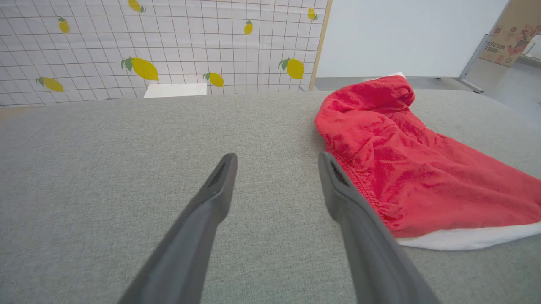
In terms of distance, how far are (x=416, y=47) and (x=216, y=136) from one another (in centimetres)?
138.2

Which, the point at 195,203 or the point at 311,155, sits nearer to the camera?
the point at 195,203

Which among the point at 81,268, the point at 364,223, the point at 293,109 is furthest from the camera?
the point at 293,109

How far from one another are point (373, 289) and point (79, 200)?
260mm

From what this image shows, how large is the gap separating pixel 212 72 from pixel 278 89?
295 mm

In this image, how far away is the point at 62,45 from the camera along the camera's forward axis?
2.150 feet

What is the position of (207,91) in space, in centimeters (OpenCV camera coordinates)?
(-26.4, -22.3, 87.7)

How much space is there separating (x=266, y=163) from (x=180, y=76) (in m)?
0.72

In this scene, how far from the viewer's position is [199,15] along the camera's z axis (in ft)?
2.26

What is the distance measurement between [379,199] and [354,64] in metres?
1.13

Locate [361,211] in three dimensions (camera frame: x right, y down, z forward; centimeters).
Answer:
(3.2, 2.4, 7.1)

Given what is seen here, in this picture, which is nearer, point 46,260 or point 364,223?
point 364,223

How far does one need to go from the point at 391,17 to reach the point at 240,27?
79.4 centimetres

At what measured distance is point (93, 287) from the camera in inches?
5.83

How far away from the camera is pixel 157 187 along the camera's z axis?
0.699 feet

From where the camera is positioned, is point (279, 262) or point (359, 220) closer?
point (359, 220)

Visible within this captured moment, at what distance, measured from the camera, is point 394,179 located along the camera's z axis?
0.683ft

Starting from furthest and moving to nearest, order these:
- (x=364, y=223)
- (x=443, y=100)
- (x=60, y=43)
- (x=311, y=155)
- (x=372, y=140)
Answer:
(x=60, y=43) > (x=443, y=100) > (x=311, y=155) > (x=372, y=140) > (x=364, y=223)

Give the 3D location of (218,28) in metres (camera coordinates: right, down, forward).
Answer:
(-0.182, -0.409, 0.727)

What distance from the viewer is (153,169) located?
22.8 cm

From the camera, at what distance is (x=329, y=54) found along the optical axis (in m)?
1.07

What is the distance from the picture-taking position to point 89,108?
324 millimetres

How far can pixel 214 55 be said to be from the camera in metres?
0.79
